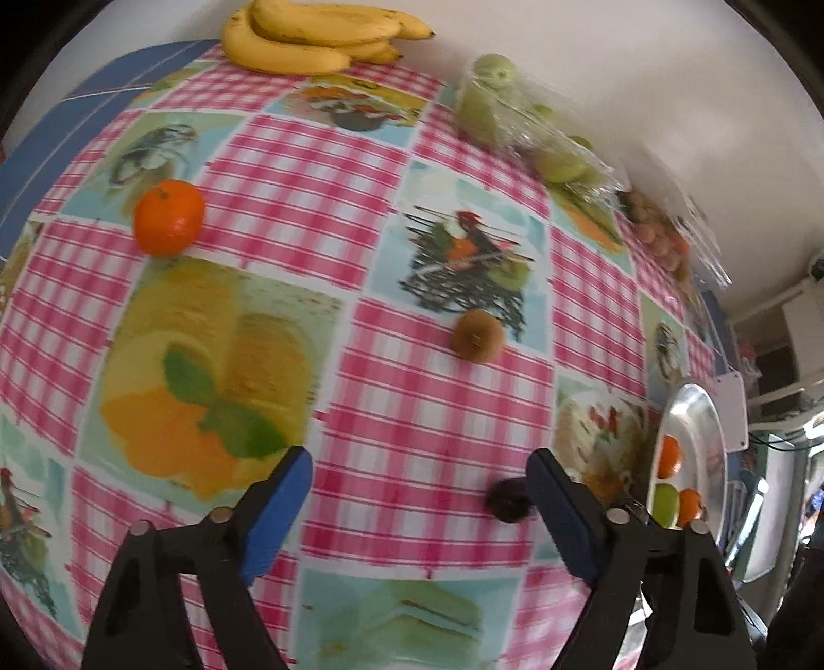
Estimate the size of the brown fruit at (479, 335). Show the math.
Real span ≈ 2.4 cm
Opposite edges: (467, 360), (490, 314)
Span in pixels = √((490 − 467)² + (360 − 314)²) = 51 px
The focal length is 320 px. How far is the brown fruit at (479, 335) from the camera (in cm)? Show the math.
Distance = focal length × real span / span in pixels = 320 × 2.4 / 51 = 15.1 cm
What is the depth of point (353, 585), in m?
0.111
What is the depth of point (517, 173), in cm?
22.8
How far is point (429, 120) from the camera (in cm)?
21.5
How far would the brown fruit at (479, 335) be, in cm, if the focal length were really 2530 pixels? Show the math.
Distance = focal length × real span / span in pixels = 2530 × 2.4 / 51 = 119.1 cm
